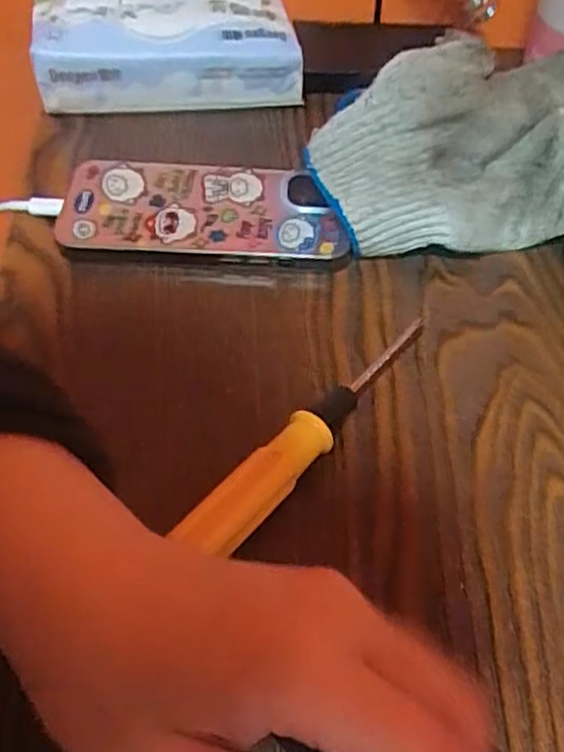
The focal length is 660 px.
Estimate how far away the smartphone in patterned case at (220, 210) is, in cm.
33.2
